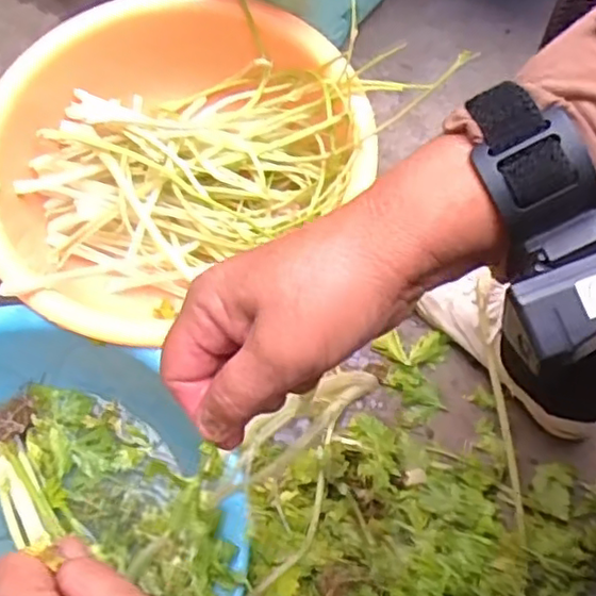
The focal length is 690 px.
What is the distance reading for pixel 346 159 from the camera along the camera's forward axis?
65.8 cm

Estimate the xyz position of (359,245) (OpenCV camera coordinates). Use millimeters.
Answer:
(23, -20, 261)

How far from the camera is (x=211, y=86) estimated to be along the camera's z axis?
761 millimetres

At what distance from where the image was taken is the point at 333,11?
0.792 m

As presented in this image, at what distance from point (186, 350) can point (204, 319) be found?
0.017m

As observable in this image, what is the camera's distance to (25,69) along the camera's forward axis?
709mm

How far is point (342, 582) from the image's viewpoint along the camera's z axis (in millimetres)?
590

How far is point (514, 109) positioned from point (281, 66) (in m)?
0.520

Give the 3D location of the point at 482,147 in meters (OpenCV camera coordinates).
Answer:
(0.069, -0.056, 0.258)

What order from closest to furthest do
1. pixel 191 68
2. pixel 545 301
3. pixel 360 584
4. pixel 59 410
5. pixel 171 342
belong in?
pixel 545 301
pixel 171 342
pixel 360 584
pixel 59 410
pixel 191 68

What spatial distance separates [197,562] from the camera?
0.561 meters

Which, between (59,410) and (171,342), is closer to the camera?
(171,342)

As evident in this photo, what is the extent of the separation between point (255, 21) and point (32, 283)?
34.7 centimetres

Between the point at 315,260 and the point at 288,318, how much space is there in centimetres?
2.5

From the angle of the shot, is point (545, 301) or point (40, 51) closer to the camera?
point (545, 301)

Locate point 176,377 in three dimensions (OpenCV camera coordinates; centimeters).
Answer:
(-5.1, 3.3, 29.1)

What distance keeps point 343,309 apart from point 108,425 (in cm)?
47.2

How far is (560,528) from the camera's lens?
0.637 m

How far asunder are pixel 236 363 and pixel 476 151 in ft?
0.397

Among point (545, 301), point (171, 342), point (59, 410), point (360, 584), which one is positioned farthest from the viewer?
point (59, 410)

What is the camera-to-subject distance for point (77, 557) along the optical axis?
0.282m

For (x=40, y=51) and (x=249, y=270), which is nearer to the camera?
(x=249, y=270)

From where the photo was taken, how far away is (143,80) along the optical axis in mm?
764
